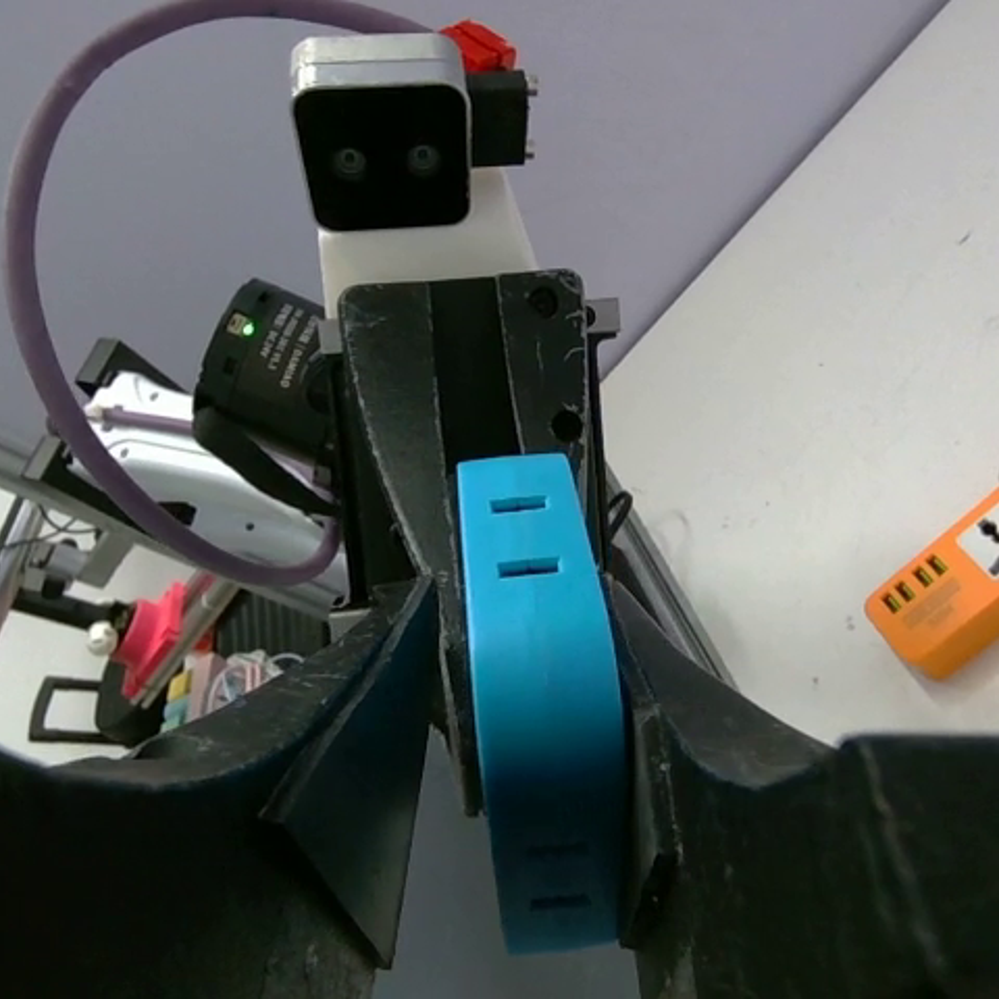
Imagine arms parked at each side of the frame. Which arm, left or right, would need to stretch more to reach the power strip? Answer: left
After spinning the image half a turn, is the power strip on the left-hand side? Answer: yes
